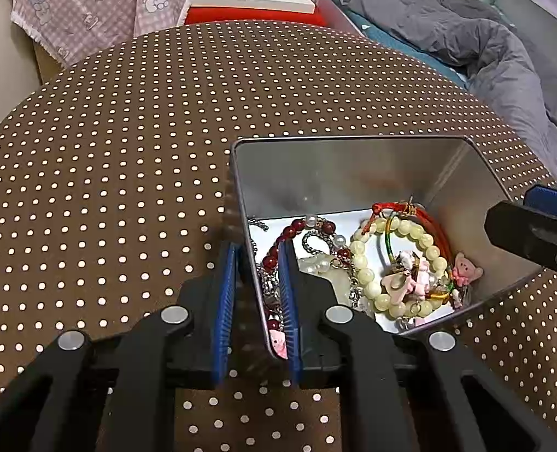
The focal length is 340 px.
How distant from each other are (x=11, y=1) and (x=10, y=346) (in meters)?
1.049

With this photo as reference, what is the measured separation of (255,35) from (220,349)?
1.134 ft

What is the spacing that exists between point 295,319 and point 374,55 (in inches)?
13.97

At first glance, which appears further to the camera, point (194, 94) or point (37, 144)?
point (194, 94)

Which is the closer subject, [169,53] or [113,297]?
[113,297]

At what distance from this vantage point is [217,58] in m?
0.290

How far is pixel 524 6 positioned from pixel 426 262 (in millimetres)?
2126

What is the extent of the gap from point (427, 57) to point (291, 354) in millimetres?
1266

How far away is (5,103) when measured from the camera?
27.57 inches

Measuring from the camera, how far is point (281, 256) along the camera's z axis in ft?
0.362

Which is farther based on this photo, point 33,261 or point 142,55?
point 142,55

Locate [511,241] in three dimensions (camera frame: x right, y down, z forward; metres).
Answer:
(0.088, 0.010, 0.106)

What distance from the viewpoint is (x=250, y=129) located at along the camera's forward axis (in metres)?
0.242

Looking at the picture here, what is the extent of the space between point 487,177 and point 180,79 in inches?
9.73

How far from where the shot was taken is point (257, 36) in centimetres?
32.9

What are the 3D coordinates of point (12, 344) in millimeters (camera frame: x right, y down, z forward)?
(-130, 68, 124)

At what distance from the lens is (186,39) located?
30.3cm

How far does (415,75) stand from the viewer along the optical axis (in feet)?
1.125

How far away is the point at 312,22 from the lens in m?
1.280

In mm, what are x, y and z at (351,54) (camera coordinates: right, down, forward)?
(85, -189, 337)

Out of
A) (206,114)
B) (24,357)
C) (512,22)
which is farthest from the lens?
(512,22)

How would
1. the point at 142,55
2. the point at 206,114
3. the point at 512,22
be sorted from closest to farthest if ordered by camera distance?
the point at 206,114
the point at 142,55
the point at 512,22

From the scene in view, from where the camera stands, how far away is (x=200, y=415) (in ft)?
0.437
